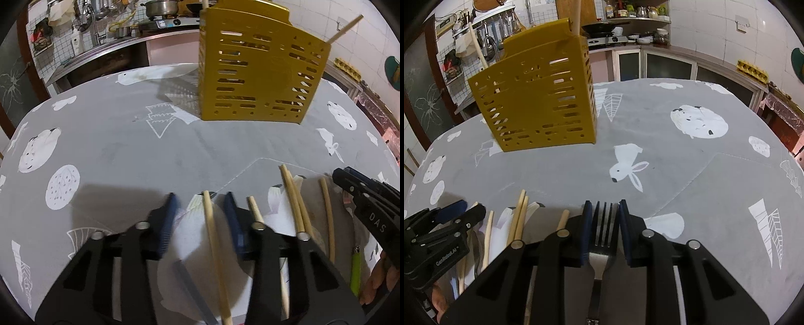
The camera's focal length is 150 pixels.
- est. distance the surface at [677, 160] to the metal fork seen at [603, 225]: 0.108 m
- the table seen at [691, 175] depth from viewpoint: 0.146 m
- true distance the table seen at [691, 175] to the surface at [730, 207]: 0.058 m
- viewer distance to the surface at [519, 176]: 0.168 m
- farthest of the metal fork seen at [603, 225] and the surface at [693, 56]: The surface at [693, 56]
